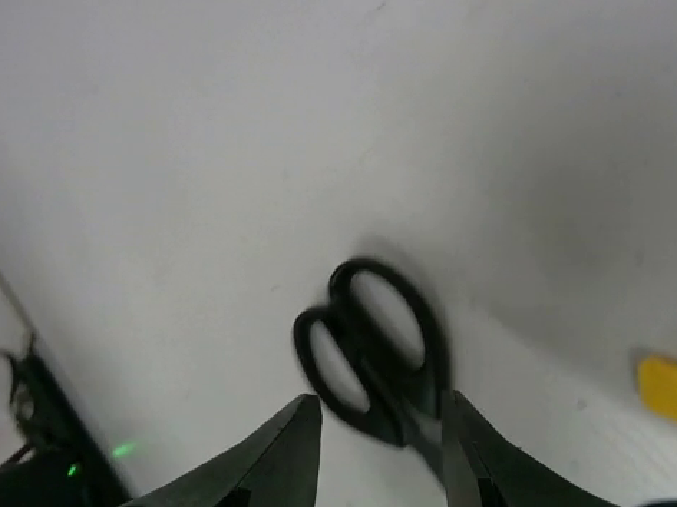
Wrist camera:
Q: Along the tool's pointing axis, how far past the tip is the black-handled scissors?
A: 0.028 meters
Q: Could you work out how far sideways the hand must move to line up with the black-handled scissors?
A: right by 0.007 meters
